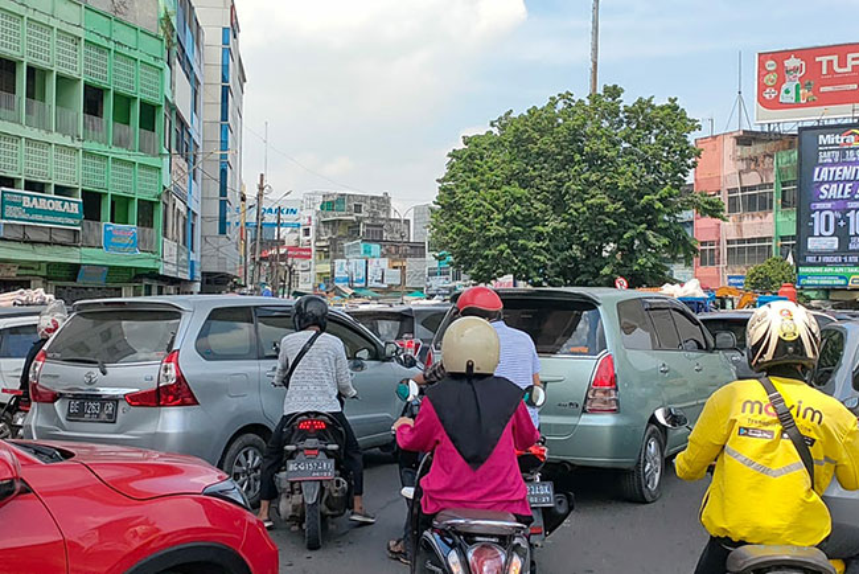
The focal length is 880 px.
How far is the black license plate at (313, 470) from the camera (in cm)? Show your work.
Edges: (285, 470), (334, 467)
True size ≈ 31.1 cm
Apparent size = sqrt((334 - 285)^2 + (470 - 467)^2) = 49 px
Distance = focal length * true size / apparent size = 880 * 31.1 / 49 = 558.5 cm
